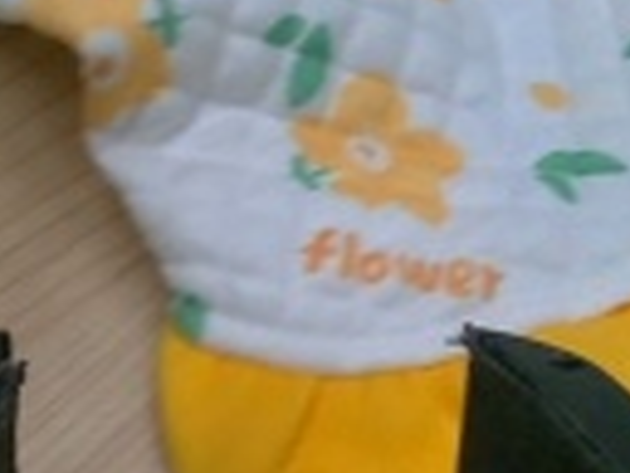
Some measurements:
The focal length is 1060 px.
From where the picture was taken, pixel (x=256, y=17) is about 18.3 cm away.
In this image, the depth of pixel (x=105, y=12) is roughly 17.6 cm.
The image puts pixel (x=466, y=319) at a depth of 17.0 cm.
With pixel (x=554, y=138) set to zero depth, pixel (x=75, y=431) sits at -4.1 cm.
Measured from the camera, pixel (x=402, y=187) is 18.1 cm away.
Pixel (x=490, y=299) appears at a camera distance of 17.3 cm.
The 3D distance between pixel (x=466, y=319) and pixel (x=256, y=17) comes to 6.1 cm.
